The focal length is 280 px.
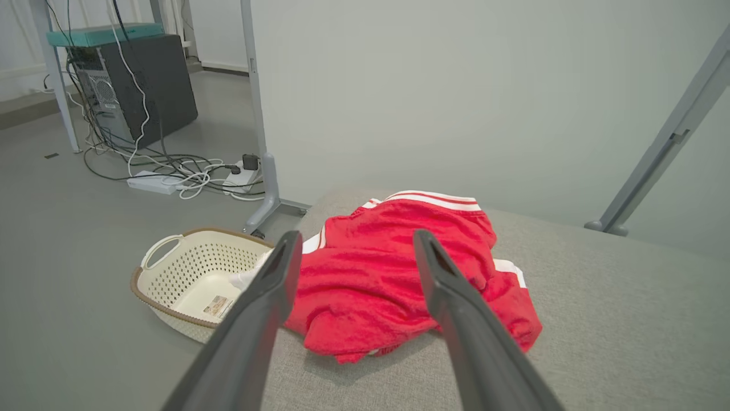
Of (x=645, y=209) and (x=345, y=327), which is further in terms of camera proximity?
(x=645, y=209)

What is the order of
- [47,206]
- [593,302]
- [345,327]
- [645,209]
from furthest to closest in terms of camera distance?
[47,206], [645,209], [593,302], [345,327]

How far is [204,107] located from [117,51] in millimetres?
820

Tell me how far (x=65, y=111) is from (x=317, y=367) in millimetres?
1596

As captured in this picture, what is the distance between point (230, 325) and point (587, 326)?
0.371 meters

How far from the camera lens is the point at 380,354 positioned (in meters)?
0.259

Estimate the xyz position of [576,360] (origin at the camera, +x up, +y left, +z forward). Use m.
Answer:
(-0.158, -0.206, 0.263)

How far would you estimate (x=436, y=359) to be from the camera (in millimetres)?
263

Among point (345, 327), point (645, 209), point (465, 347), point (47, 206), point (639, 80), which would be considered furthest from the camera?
point (47, 206)

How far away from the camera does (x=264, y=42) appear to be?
26.93 inches

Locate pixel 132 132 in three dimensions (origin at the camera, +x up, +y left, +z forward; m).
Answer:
(0.303, 1.075, 1.287)

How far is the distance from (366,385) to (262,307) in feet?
0.715

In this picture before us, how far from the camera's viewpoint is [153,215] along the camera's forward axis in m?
0.985

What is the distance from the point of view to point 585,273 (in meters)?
0.363

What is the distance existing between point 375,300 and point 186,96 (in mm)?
1755

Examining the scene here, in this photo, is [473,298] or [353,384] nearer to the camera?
[473,298]

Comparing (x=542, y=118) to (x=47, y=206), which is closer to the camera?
(x=542, y=118)

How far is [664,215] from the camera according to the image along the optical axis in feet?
2.206

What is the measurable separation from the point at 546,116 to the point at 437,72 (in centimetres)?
26.0

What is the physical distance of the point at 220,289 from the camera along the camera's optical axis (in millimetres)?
708

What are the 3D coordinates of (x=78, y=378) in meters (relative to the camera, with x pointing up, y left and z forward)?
(-0.367, 0.576, 0.533)

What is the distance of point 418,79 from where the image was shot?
64.0 centimetres

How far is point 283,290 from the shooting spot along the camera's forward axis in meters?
0.084
